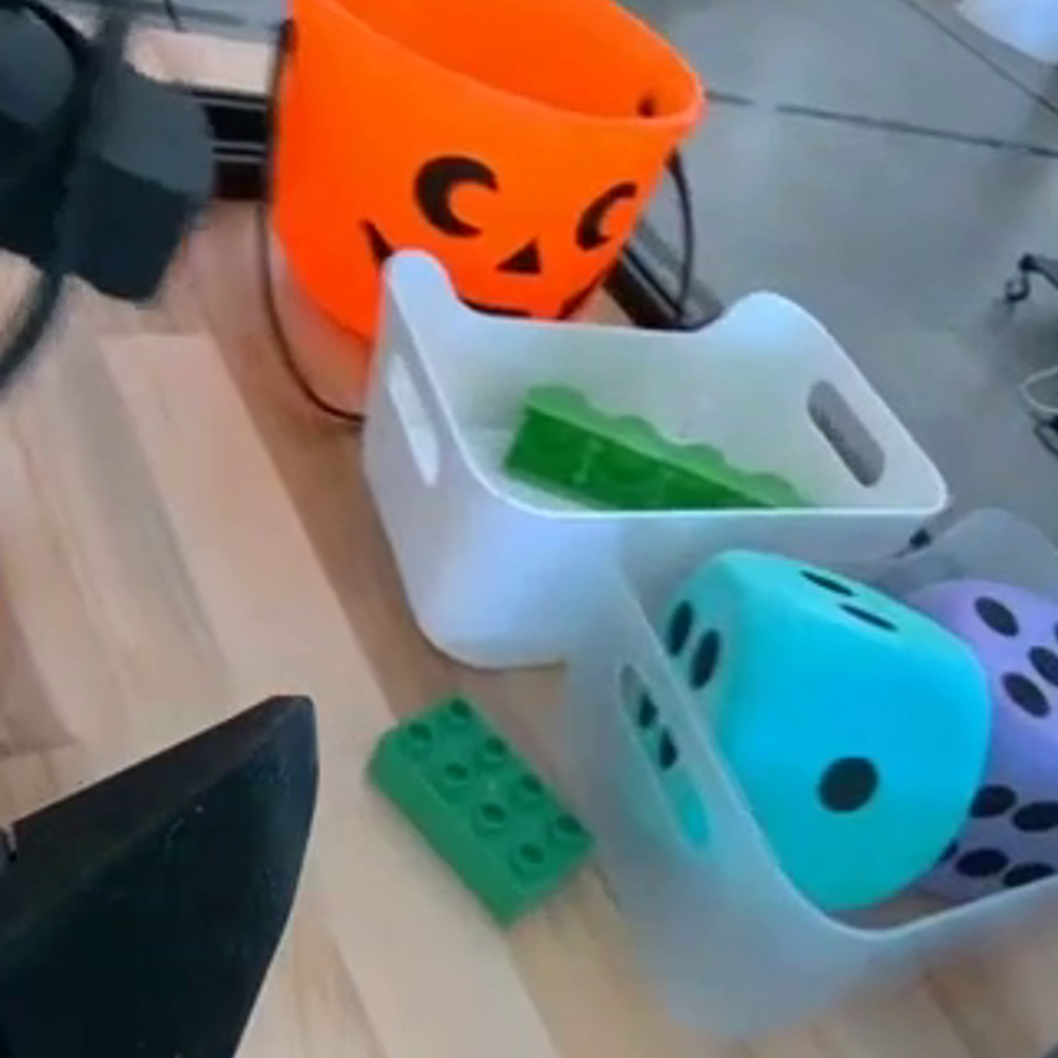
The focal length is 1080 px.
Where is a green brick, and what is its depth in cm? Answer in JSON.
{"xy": [486, 805], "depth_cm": 30.6}
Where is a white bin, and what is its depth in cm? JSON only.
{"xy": [446, 532], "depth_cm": 33.6}
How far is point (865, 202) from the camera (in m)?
3.44
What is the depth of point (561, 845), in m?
0.31
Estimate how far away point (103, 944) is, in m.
0.07
